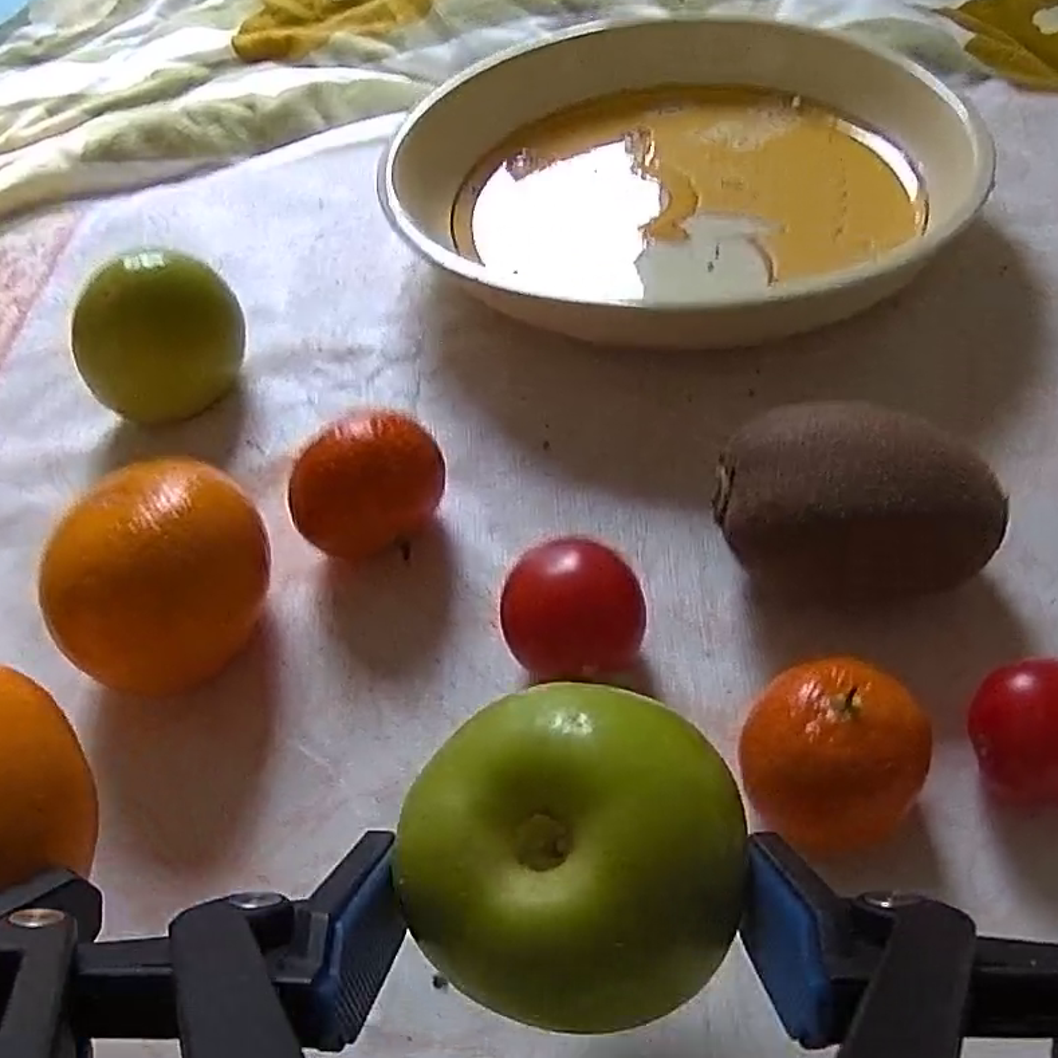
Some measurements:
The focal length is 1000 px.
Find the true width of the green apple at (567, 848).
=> 1.7 in
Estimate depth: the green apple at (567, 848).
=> 4.7 in
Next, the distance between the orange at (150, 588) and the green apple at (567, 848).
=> 5.3 in
